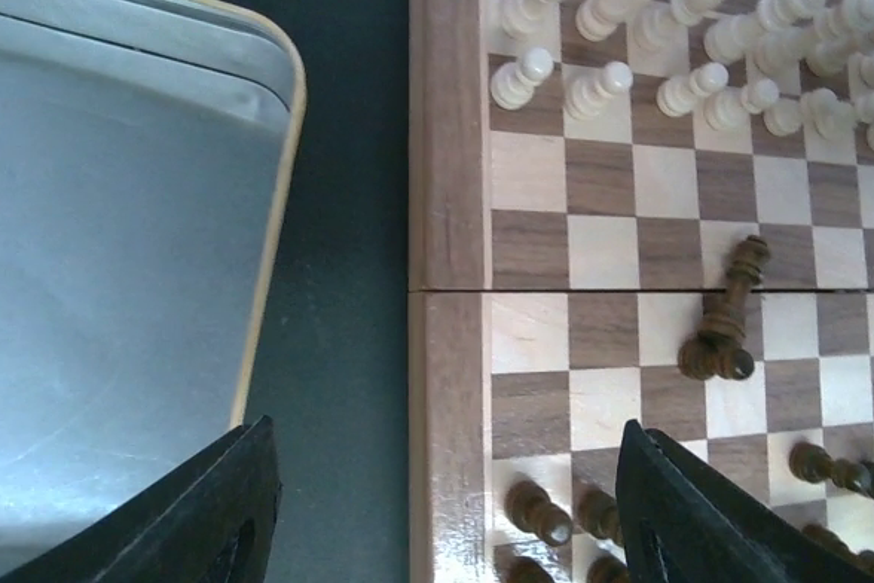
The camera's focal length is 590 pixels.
Is the small dark pawn at (535,513) on the gripper's line, within 4cm?
No.
Along the approach vector, what's the offset from the TCP to the small dark pawn at (535,513) in centimetres? Just the number.
6.2
how far r the fingers from the board at (571,244)
[centimetres] Just the number.
13.7
